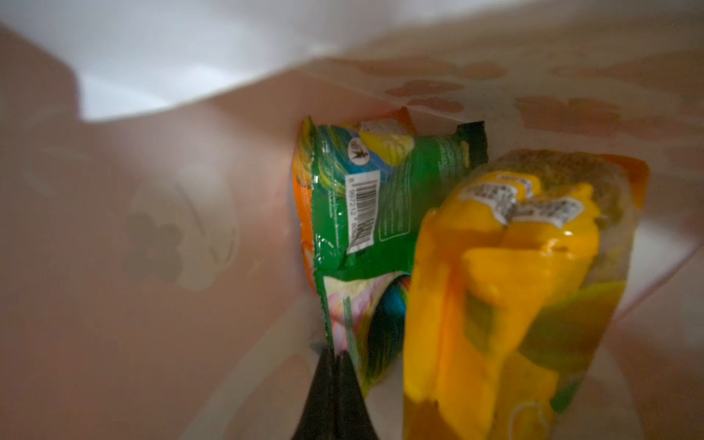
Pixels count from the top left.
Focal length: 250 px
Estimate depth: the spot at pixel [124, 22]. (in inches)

1.8

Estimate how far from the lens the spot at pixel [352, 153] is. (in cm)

11.3

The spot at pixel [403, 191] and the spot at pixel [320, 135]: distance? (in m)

0.055

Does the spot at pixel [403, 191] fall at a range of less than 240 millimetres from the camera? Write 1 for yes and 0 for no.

1

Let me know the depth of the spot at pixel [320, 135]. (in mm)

105

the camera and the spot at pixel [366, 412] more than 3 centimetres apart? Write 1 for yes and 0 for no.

1

